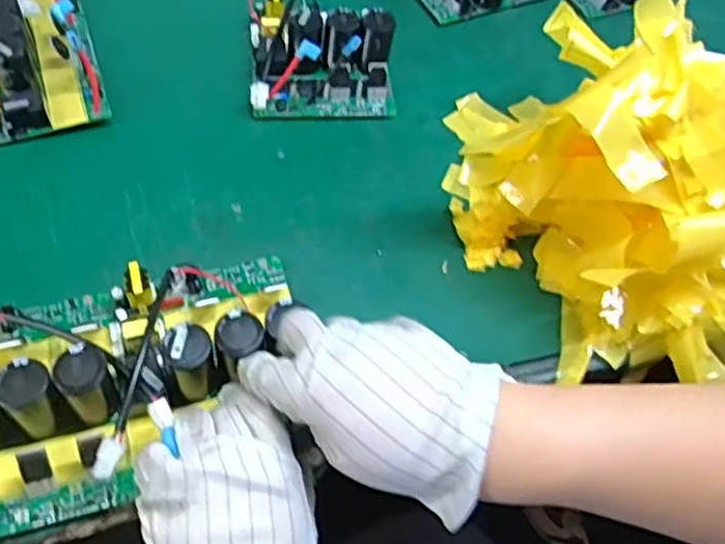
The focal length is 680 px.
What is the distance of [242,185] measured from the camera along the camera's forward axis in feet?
1.71

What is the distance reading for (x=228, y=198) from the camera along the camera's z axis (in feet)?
1.68

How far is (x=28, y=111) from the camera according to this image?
494 millimetres

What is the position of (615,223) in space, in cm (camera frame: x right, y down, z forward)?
(16.7, -3.4, 46.8)

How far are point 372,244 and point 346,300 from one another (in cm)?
5.4

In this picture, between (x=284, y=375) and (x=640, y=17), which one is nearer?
(x=284, y=375)

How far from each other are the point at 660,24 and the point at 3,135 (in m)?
0.47

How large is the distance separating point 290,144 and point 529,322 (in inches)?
9.06

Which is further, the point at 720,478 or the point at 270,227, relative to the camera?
the point at 270,227

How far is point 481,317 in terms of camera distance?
49.4 cm

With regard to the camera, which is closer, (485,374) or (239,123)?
(485,374)

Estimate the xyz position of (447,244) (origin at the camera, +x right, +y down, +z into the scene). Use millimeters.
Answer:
(63, -22, 517)

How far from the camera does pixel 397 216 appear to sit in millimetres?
527

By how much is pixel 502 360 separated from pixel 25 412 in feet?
0.99

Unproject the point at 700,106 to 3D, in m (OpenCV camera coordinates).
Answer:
(0.199, -0.099, 0.413)

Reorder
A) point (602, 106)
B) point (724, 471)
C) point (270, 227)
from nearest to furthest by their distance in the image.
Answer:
1. point (724, 471)
2. point (602, 106)
3. point (270, 227)

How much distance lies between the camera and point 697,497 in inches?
13.19

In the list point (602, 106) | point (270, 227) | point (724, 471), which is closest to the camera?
point (724, 471)

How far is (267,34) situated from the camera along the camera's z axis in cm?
58.0

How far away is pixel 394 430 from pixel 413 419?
0.033ft

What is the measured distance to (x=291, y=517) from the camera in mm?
337

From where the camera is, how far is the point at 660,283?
46.8cm

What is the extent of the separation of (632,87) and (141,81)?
0.38 metres
